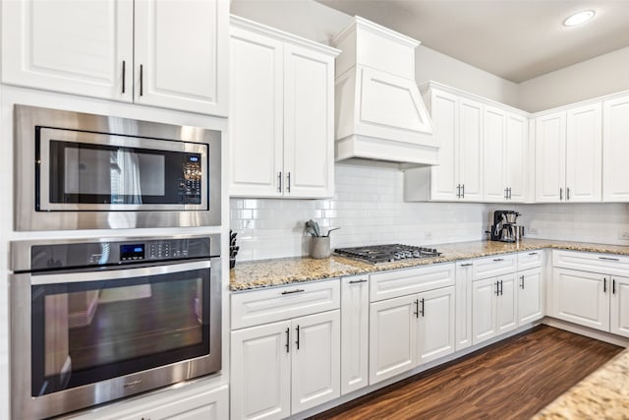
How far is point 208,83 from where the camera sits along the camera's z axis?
1.66m

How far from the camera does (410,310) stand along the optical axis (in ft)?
7.98

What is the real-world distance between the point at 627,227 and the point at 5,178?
5087mm

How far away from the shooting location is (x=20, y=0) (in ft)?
4.13

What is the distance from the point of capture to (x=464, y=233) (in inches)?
150

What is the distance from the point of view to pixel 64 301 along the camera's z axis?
52.7 inches

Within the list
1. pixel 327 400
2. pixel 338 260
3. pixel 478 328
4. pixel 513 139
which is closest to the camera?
pixel 327 400

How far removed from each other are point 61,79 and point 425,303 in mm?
2574

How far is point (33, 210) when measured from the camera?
4.20 feet

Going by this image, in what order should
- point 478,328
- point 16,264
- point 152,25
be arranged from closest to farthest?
point 16,264, point 152,25, point 478,328

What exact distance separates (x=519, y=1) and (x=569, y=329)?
3330mm

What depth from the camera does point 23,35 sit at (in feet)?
4.16

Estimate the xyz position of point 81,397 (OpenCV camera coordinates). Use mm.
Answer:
(-991, 797, 1375)

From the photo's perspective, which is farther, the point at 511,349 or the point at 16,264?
the point at 511,349

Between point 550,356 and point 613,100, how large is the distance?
2638 mm

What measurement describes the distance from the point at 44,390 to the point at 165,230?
0.77 m

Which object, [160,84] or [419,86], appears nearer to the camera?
[160,84]

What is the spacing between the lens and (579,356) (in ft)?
9.75

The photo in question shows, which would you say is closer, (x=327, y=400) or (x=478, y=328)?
(x=327, y=400)

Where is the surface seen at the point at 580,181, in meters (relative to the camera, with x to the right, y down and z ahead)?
(2.90, -0.31, 3.54)

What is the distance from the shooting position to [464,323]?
282 centimetres

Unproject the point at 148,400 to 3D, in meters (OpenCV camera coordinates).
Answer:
(-0.78, 0.90, 1.53)

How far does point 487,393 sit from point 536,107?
3.64 meters
